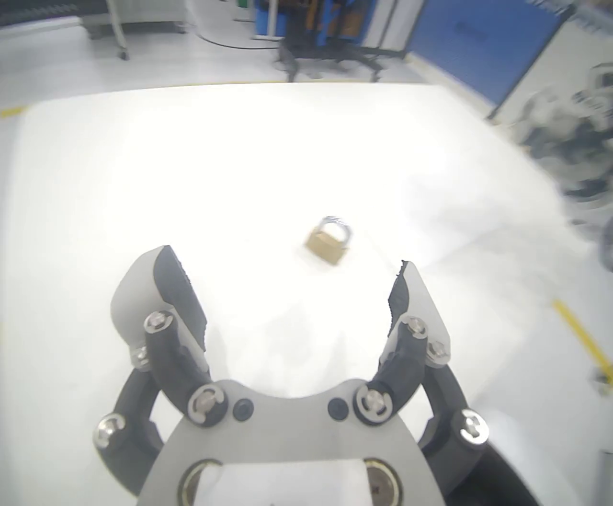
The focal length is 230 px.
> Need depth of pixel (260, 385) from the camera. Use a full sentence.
The range from the camera to pixel (260, 385) is 0.193 m.
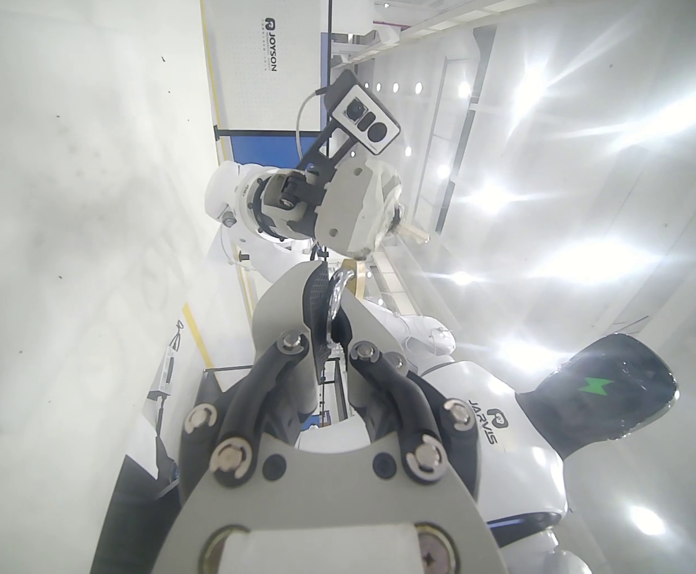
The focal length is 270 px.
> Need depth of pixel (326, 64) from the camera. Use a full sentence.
The range from the camera to pixel (326, 64) is 2.396 m.
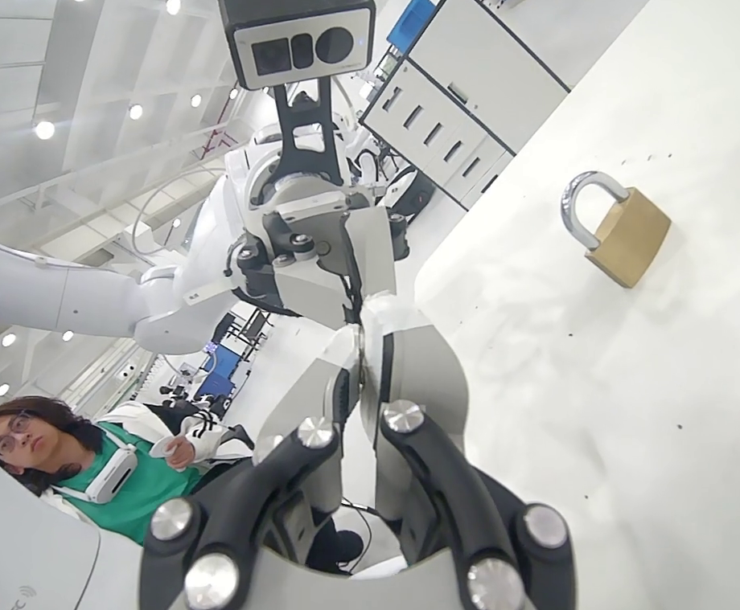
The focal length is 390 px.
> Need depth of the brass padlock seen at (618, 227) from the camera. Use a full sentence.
The range from the camera to the brass padlock seen at (618, 227) is 0.215 m.
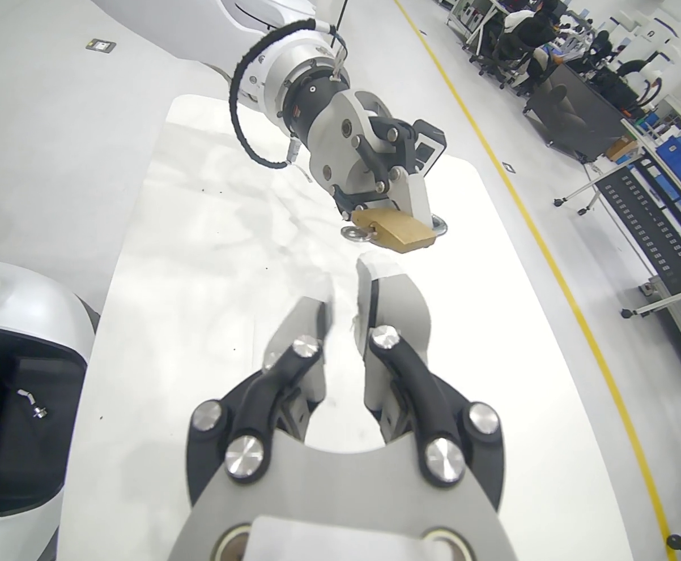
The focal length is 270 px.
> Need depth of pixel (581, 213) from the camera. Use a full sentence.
The range from the camera to pixel (581, 213) is 2.442 m.
